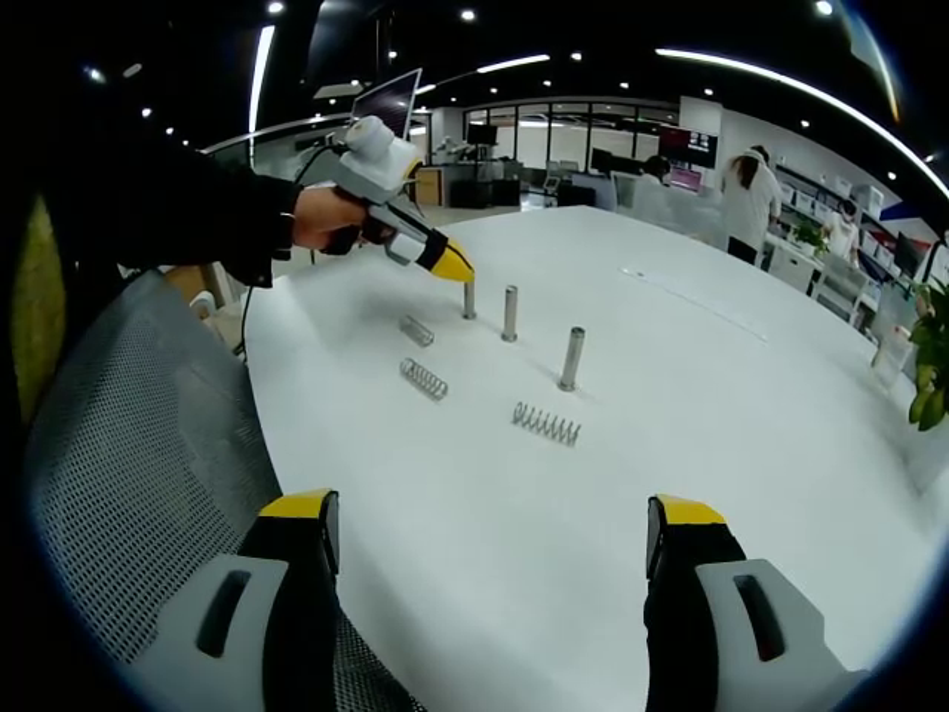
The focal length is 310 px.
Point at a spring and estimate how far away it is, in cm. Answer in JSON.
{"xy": [544, 423], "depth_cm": 23.8}
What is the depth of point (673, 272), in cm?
54.1
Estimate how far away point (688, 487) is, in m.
0.18
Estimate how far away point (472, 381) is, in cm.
27.9
